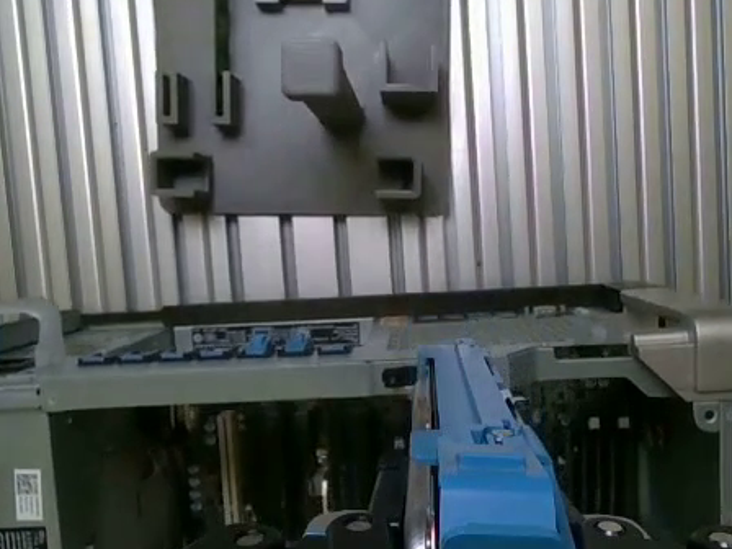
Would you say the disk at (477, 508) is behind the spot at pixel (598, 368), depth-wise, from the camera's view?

No.

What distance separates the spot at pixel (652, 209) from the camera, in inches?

Approximately 17.7 inches.

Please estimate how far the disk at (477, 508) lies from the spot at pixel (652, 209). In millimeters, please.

Roughly 405 millimeters in a straight line.

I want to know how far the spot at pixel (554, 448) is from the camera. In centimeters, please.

Maybe 45.0 centimeters.

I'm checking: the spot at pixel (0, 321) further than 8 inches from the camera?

Yes.

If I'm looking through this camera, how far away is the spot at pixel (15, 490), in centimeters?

About 32.1 centimeters from the camera.

